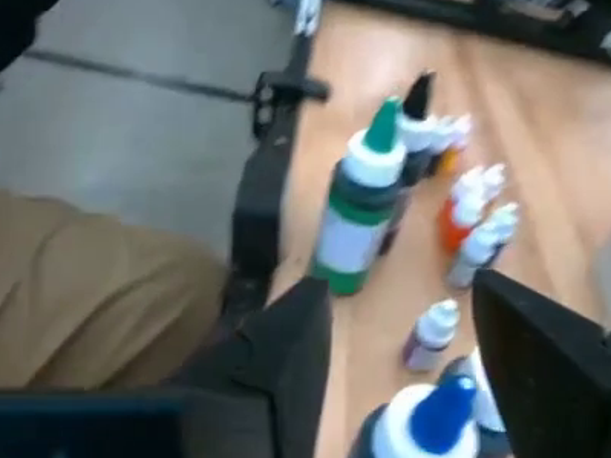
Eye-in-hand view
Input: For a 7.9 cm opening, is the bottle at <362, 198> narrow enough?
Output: yep
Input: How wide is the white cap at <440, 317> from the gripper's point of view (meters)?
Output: 0.019 m
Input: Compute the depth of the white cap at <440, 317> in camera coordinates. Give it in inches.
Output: 9.3 in
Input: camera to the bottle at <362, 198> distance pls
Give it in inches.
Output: 9.3 in
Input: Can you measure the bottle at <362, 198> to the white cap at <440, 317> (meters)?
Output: 0.068 m
